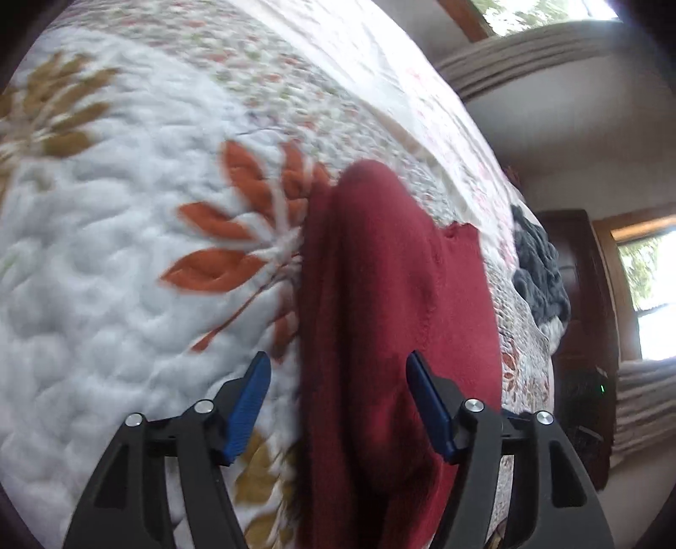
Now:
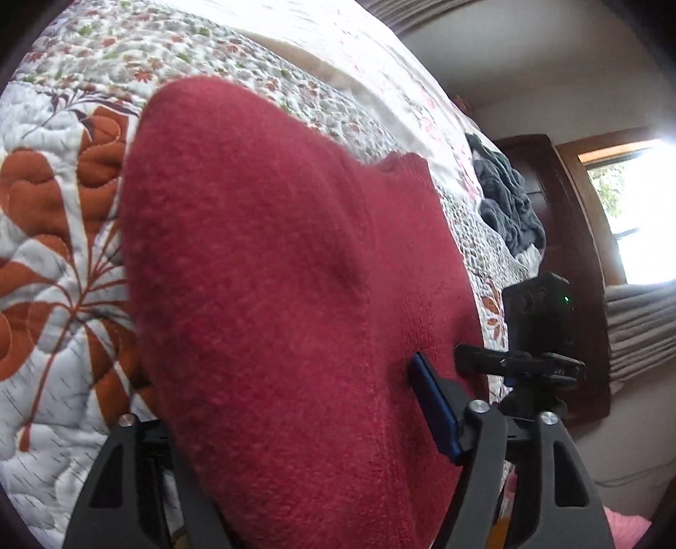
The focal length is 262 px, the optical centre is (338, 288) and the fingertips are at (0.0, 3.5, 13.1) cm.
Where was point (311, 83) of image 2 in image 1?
[402, 154]
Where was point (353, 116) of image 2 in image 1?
[428, 187]
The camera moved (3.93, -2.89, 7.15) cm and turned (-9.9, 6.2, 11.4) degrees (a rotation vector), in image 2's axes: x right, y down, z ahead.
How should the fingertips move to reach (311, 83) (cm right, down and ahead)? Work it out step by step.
Match in image 1: (402, 154)
Lens distortion: too large to triangulate
Estimated depth ≈ 20.9 cm
Right of the camera ≈ -2.8 cm
Down from the camera ≈ -21.3 cm
From the fingertips = (right, down, depth) − fingertips = (-2.8, -21.3, 20.9) − (0.0, 3.5, 13.1) = (-2.8, -24.8, 7.8) cm
Between the fingers? no
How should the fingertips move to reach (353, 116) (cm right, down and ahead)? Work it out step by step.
Match in image 1: (428, 187)
Lens distortion: too large to triangulate
Estimated depth ≈ 23.8 cm
Right of the camera ≈ 1.6 cm
Down from the camera ≈ -18.5 cm
From the fingertips = (right, down, depth) − fingertips = (1.6, -18.5, 23.8) − (0.0, 3.5, 13.1) = (1.6, -22.0, 10.7) cm
Between the fingers? no
